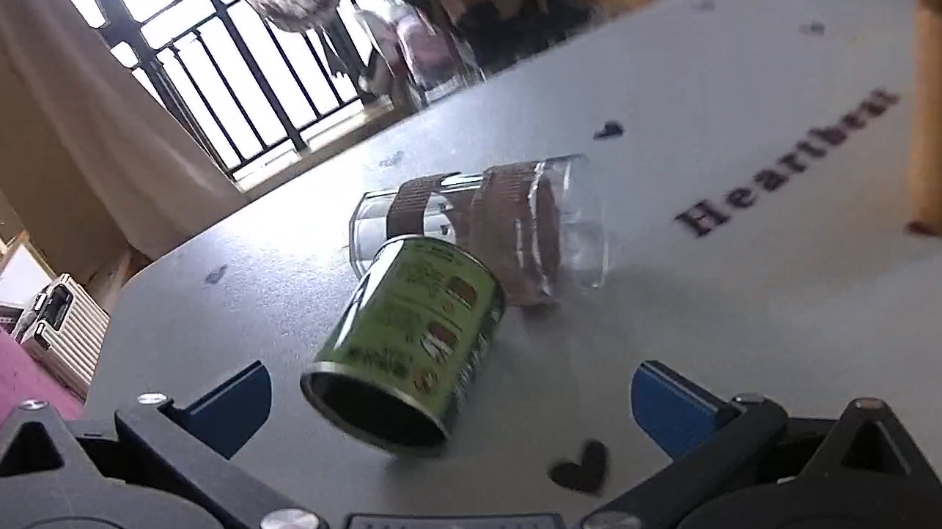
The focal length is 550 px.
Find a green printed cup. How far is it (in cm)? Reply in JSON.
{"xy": [412, 333], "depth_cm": 23.2}
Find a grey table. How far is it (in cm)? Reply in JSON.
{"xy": [745, 289], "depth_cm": 25.2}
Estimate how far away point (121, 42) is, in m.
2.017
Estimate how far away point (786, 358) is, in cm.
21.2
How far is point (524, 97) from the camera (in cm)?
51.6
